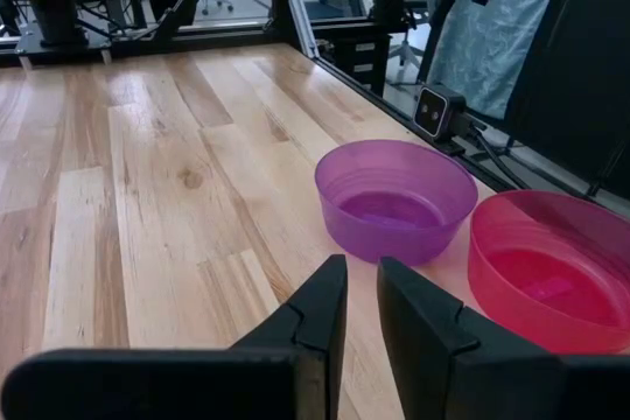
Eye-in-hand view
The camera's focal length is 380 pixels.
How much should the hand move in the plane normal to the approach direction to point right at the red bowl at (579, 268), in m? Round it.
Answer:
0.17 right; 0.07 down
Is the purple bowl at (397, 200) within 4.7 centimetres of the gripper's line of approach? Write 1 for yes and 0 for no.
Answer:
0
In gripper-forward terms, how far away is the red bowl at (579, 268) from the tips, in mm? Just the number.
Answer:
143
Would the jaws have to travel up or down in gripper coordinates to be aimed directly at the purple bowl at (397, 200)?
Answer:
down
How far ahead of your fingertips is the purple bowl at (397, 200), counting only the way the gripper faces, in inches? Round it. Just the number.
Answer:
9
